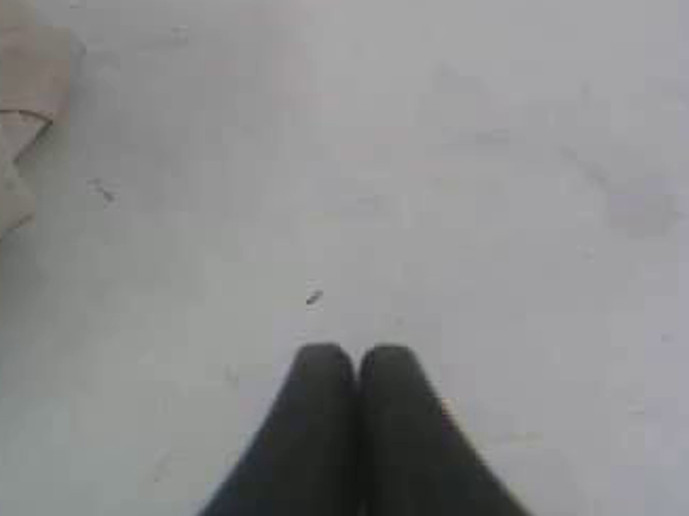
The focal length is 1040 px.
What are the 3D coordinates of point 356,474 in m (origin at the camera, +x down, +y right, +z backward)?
(0.020, 0.001, -0.101)

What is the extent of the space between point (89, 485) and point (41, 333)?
0.067 metres

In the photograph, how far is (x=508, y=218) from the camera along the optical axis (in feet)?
1.272

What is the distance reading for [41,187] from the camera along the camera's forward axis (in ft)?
1.357

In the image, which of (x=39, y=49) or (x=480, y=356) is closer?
(x=480, y=356)

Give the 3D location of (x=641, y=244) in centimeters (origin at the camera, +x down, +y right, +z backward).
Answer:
(-0.5, 10.6, -37.4)

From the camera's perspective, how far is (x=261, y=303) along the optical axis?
1.175 ft

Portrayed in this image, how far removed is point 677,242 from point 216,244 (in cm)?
16.6

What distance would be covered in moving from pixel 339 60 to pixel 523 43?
0.087 m

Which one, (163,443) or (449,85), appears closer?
(163,443)

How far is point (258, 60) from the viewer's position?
481 millimetres

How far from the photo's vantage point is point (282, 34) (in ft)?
1.638

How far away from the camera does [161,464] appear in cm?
31.1

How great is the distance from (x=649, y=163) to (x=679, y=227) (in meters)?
0.039

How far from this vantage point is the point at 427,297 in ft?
1.174

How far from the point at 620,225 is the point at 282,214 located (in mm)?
125

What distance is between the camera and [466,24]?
499mm

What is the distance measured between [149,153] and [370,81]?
10.6cm

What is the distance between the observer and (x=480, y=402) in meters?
0.323

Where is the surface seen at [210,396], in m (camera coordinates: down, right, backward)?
(0.042, -0.042, -0.329)
